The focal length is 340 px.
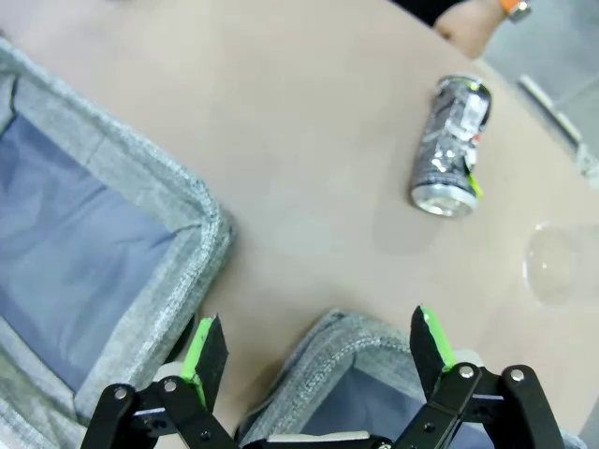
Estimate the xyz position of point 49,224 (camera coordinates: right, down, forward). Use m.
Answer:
(-0.201, -0.006, 0.225)

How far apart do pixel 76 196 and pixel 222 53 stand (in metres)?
0.171

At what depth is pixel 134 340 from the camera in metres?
0.219

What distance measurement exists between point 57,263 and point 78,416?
0.122 meters

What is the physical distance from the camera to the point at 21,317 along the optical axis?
0.212 metres

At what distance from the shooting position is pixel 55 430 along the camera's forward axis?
170mm

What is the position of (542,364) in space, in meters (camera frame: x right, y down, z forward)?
(0.246, 0.132, 0.264)

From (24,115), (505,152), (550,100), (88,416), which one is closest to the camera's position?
(88,416)

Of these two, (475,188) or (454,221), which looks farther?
(454,221)

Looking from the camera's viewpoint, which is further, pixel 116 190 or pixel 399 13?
pixel 399 13

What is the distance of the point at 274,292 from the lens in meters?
0.245

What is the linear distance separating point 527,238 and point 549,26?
7.394ft

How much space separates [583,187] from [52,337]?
551mm

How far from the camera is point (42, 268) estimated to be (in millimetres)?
220

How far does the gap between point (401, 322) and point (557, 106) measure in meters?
1.862

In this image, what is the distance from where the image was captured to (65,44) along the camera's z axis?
250mm

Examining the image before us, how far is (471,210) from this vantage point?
0.760 ft

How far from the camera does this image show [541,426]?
0.205 feet

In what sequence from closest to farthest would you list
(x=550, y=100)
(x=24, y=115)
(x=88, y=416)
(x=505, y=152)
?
(x=88, y=416) < (x=24, y=115) < (x=505, y=152) < (x=550, y=100)

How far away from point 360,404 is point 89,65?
0.373 meters

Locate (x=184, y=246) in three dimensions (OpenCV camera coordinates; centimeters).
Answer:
(-7.9, 1.0, 23.1)

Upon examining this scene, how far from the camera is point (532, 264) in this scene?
0.275 m

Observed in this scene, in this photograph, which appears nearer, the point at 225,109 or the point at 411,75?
the point at 225,109
